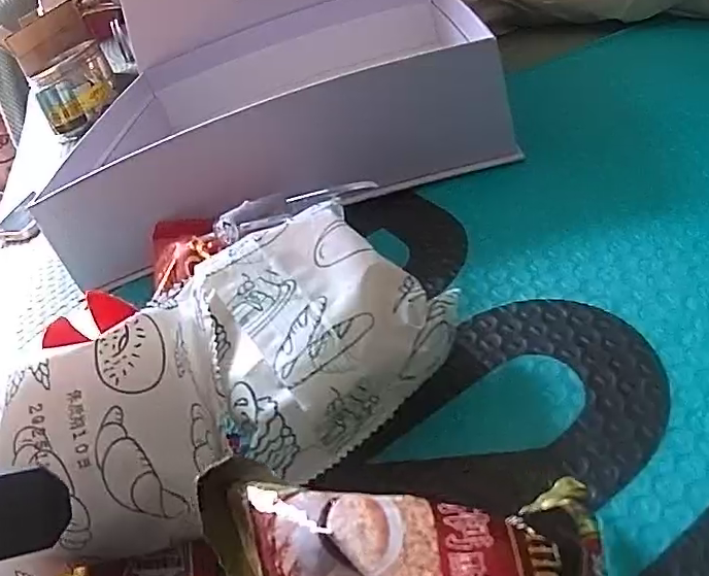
direct distance the surface at 91,550–the surface at 558,15:
0.438 m
farther of the surface at 91,550 and the surface at 122,60:
The surface at 122,60
measured depth of the surface at 121,480:
0.149 m
greater camera distance (the surface at 168,179, the surface at 655,479):
The surface at 168,179
closer to camera (the surface at 559,231 vs the surface at 558,15):
The surface at 559,231
point-to-point distance the surface at 122,60–the surface at 559,231:
0.740 m
dist the surface at 655,479 to the surface at 168,179:
0.228 m
